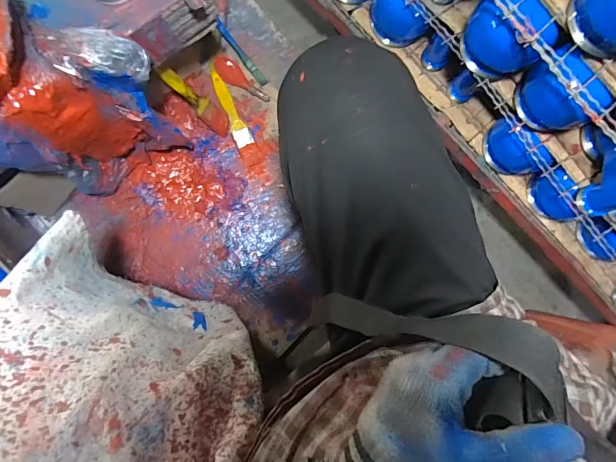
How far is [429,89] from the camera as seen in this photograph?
622mm

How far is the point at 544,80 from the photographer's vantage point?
17.26 inches

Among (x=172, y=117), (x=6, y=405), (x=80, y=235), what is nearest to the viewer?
(x=6, y=405)

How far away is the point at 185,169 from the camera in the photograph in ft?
2.23

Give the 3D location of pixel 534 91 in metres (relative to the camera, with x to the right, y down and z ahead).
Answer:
(0.267, -0.165, 0.458)

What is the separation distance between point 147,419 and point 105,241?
1.475ft

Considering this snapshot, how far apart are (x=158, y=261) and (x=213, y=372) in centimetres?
35.4

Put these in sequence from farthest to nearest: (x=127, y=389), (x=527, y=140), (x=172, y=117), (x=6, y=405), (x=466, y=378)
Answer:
(x=172, y=117) > (x=527, y=140) > (x=127, y=389) > (x=6, y=405) > (x=466, y=378)

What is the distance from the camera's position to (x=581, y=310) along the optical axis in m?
0.72

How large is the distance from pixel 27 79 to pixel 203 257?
359 mm

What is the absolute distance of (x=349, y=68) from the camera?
291 millimetres

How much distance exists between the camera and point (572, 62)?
1.357 feet

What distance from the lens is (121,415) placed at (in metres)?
0.30

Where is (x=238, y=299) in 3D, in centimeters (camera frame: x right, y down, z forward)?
(-12.3, 12.2, 68.9)

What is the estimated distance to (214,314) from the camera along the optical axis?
49.9cm

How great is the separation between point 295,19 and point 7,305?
688 millimetres

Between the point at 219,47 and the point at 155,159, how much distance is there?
0.25 metres

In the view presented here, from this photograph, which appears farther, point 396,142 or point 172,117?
point 172,117

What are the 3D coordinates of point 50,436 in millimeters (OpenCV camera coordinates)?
(-182, 146, 275)

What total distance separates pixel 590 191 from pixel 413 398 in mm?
438

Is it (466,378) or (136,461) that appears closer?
(466,378)

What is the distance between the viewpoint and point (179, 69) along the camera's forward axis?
2.158 ft

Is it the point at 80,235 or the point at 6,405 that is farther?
the point at 80,235
